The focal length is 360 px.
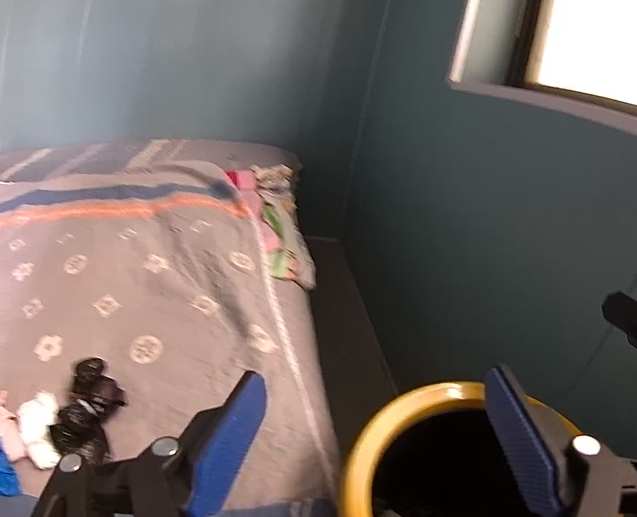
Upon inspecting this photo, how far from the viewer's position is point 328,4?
1.331 metres

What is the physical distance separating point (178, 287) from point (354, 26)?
4.745ft

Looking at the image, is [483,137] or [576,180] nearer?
[576,180]

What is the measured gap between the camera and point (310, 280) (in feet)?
2.115

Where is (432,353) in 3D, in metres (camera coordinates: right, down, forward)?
(0.272, 0.230, 0.811)

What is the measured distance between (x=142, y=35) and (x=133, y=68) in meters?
0.161

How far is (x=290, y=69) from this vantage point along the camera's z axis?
147.0cm

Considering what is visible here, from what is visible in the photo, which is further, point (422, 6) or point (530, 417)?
point (422, 6)

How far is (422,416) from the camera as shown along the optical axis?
0.304 m

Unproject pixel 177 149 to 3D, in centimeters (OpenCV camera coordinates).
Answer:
(-60.1, -45.4, 137.7)

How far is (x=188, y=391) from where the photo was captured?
0.367m

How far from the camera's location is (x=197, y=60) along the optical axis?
4.569ft

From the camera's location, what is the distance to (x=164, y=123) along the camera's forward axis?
1.509 m

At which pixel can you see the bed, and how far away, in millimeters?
[141, 293], 504 millimeters

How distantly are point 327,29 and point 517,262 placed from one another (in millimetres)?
1386

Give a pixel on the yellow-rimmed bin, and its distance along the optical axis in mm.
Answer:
(357, 474), 233 mm

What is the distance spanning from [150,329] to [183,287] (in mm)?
97

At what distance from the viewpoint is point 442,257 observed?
809 mm

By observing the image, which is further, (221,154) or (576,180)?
(221,154)
